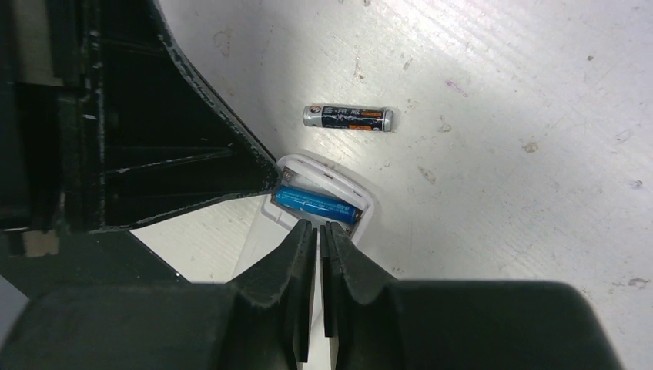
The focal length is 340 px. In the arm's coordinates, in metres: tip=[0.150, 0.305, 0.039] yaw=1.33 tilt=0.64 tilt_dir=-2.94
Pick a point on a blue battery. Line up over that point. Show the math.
Blue battery: pixel (296, 198)
Spot straight below the gripper: (327, 212)
Offset right in the picture ≈ -0.017 m
Offset up in the picture ≈ 0.005 m
Picture right, in the arm's axes = (cos(yaw), sin(yaw)) = (cos(1.33), sin(1.33)) = (0.238, 0.971)
Picture up, in the arm's axes = (-sin(yaw), cos(yaw)) = (-0.971, 0.238)
Move = offset right × picture right + offset up × picture up = -0.017 × (0.238, 0.971) + 0.005 × (-0.971, 0.238) = (-0.009, -0.015) m
Goal = tip + move = (0.150, 0.305) + (-0.009, -0.015) = (0.141, 0.290) m
Distance to move = √((-0.009)² + (-0.015)²) = 0.017 m
Already lined up (within 0.02 m)? 0.017 < 0.02, so yes
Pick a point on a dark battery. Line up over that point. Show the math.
Dark battery: pixel (323, 116)
Spot straight below the gripper: (327, 212)
Offset right in the picture ≈ -0.004 m
Offset up in the picture ≈ 0.046 m
Picture right, in the arm's axes = (cos(yaw), sin(yaw)) = (cos(1.33), sin(1.33)) = (0.238, 0.971)
Picture up, in the arm's axes = (-sin(yaw), cos(yaw)) = (-0.971, 0.238)
Move = offset right × picture right + offset up × picture up = -0.004 × (0.238, 0.971) + 0.046 × (-0.971, 0.238) = (-0.046, 0.007) m
Goal = tip + move = (0.150, 0.305) + (-0.046, 0.007) = (0.104, 0.312) m
Distance to move = √((-0.046)² + 0.007²) = 0.047 m
Already lined up (within 0.02 m)? 0.047 ≥ 0.02, so no
